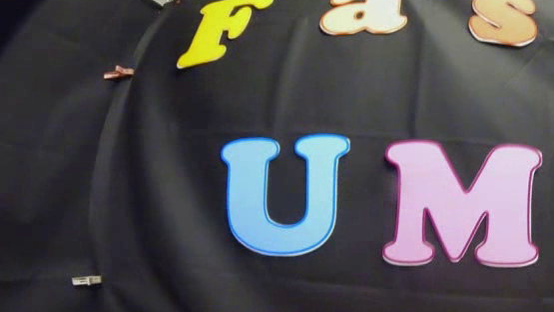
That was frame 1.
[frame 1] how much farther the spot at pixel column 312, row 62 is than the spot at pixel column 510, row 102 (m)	0.237
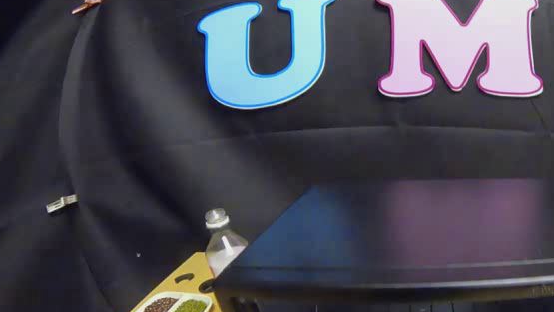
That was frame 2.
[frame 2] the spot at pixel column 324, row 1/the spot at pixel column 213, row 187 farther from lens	spot at pixel column 213, row 187
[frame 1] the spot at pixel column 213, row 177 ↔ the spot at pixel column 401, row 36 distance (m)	0.638
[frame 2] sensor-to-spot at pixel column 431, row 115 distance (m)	0.623
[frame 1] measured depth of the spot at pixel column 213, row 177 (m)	0.887
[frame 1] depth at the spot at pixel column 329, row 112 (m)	0.789
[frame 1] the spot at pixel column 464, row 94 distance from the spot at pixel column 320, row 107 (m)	0.344
